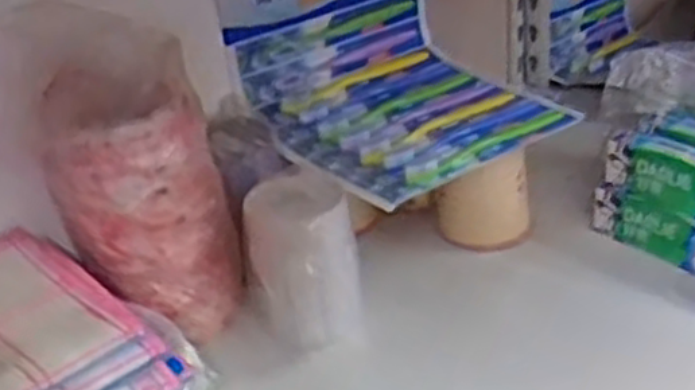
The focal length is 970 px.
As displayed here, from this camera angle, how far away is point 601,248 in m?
0.841

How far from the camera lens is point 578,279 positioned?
807 millimetres

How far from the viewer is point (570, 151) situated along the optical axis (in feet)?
3.291

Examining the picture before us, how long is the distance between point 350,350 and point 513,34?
54.3 cm

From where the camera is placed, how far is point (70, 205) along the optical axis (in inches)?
27.74

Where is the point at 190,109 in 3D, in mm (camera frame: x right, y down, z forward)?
(-113, -62, 709)

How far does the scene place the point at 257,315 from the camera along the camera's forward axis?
766 mm

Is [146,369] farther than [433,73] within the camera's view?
No

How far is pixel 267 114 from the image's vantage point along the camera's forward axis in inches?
33.65

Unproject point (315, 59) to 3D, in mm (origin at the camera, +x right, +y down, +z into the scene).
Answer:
(-29, -126, 907)

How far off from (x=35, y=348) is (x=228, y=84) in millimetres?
303

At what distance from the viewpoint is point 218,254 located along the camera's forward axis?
77.0cm

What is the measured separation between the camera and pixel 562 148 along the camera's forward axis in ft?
3.309

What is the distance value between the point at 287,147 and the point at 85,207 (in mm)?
198

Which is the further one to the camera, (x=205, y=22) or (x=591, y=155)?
(x=591, y=155)

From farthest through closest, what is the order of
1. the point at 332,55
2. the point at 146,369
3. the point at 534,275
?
the point at 332,55 > the point at 534,275 > the point at 146,369

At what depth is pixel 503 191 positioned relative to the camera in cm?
86.5

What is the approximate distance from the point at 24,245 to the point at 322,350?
0.775 ft

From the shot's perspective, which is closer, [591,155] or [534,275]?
[534,275]

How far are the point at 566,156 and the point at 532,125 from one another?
0.206 meters

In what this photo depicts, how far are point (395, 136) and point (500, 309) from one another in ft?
0.564

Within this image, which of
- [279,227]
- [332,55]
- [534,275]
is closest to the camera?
[279,227]

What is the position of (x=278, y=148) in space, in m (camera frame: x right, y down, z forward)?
(-0.058, -0.039, 0.819)
